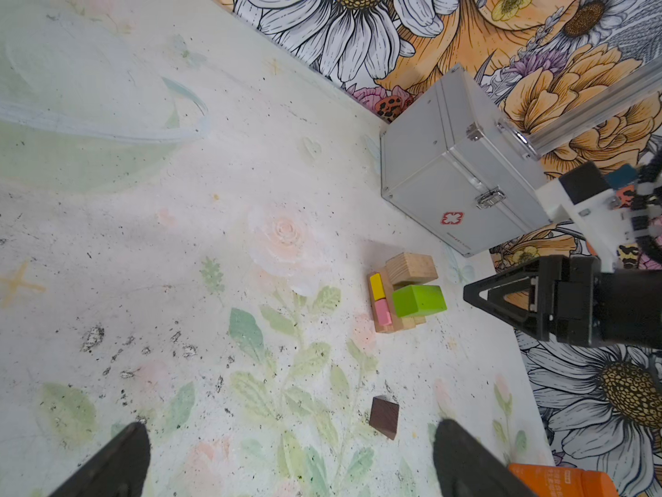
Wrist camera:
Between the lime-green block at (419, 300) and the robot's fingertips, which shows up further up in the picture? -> In the picture, the lime-green block at (419, 300) appears further up.
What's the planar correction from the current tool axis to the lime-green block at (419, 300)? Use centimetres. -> You'd move 14.4 cm to the right and 10.1 cm down.
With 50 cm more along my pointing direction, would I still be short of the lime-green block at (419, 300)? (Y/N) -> N
